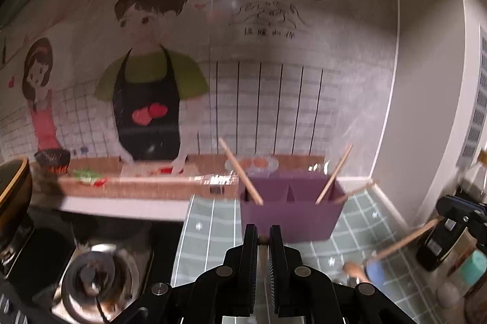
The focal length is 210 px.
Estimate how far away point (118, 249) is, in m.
0.31
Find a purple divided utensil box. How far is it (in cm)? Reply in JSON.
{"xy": [290, 195], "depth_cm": 39.8}
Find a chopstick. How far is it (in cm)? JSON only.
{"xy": [250, 187], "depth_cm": 36.9}
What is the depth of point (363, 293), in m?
0.06
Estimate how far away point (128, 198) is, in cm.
45.7
